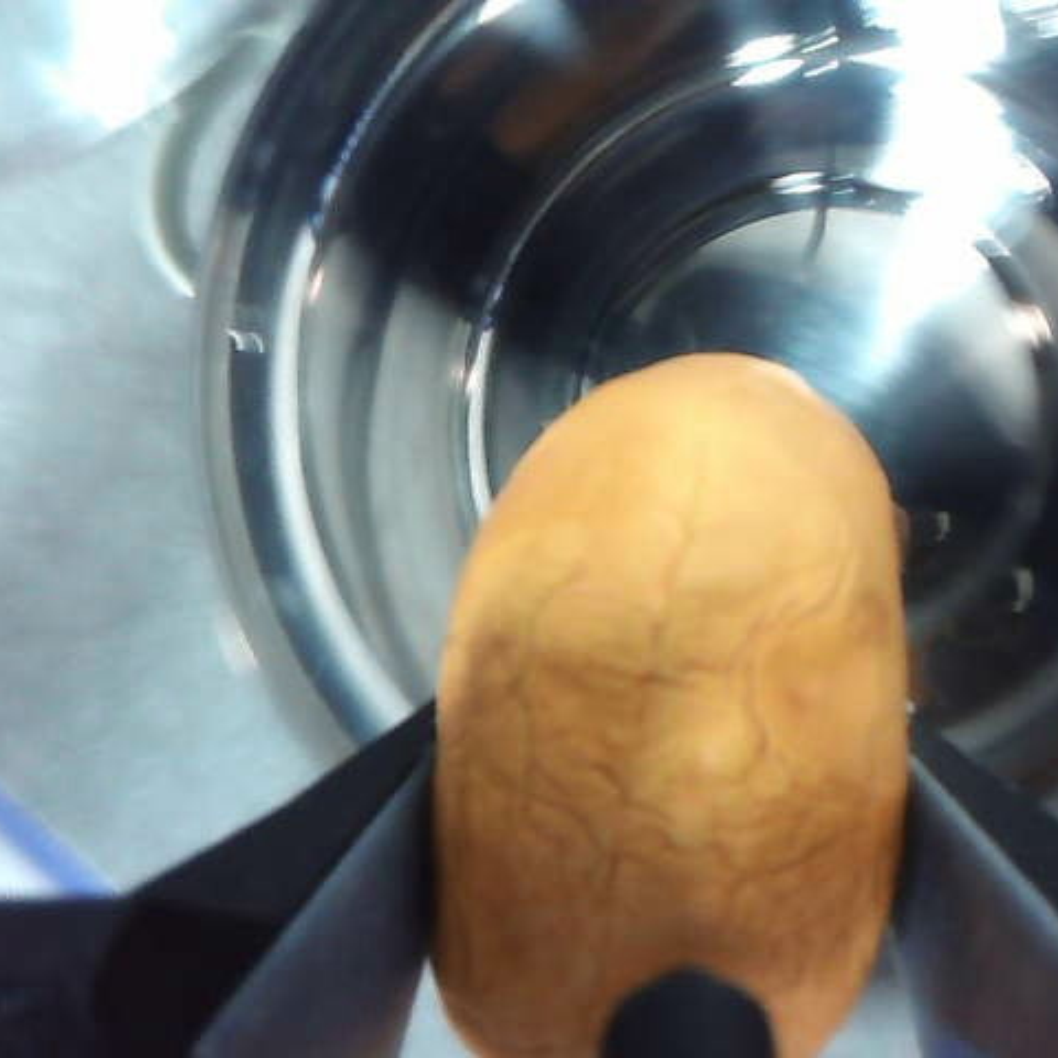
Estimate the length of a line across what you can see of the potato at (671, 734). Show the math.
Actual size ~ 6.0 cm
Opposite edges: (671, 360), (671, 968)
Size in the image = 968 - 360 = 608 px
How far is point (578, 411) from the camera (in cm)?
10.7
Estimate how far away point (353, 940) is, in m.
0.091
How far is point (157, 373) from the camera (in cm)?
38.5
